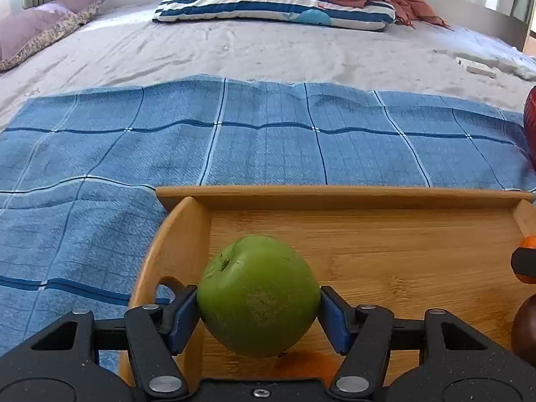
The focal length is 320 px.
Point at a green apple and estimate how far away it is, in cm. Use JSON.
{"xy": [258, 293], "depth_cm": 12.0}
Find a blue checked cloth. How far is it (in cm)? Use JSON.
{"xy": [52, 227], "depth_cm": 22.7}
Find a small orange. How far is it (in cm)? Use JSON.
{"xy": [299, 364], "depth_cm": 13.6}
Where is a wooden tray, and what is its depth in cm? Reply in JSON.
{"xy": [408, 250], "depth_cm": 22.4}
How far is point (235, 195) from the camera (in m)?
0.239
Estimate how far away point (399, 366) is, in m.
0.163
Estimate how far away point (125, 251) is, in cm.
21.6
